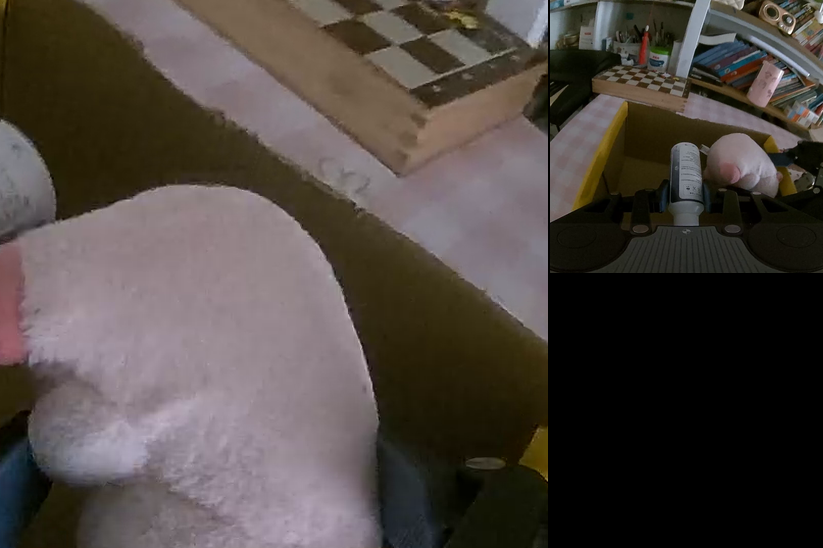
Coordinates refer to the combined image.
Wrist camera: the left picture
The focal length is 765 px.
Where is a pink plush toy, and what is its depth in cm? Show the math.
Location: (210, 385)
Endpoints: (53, 481), (371, 372)
Span in pixels = √((371 − 53)² + (481 − 372)²) = 336 px
True span ≈ 5.5 cm
Distance from the camera = focal length × true span ÷ span in pixels = 765 × 5.5 ÷ 336 = 12.5 cm
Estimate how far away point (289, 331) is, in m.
0.122
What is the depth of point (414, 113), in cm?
37.2
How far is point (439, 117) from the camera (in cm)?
37.6
